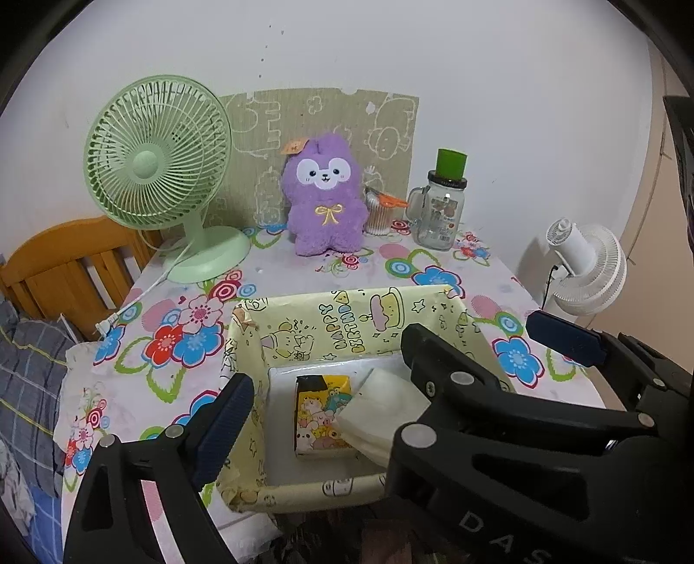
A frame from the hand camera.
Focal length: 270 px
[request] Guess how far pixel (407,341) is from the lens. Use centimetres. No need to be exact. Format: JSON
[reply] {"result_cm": 11}
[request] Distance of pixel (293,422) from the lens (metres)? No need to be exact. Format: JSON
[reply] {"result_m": 0.22}
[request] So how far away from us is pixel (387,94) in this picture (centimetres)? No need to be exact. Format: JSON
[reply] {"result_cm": 39}
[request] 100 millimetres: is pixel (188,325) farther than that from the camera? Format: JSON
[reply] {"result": true}
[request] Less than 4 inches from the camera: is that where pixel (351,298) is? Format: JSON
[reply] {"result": false}
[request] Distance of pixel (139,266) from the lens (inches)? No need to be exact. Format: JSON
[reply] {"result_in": 19}
